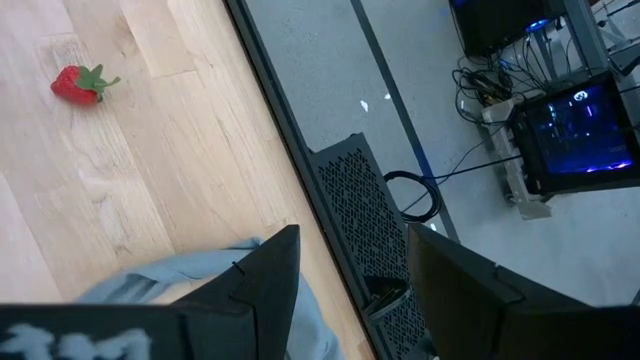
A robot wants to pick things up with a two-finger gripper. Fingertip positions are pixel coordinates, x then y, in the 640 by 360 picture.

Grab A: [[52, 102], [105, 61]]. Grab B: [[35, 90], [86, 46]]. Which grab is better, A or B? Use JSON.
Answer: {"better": "A", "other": "slips"}

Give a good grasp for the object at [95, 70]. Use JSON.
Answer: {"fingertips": [[65, 62], [106, 113]]}

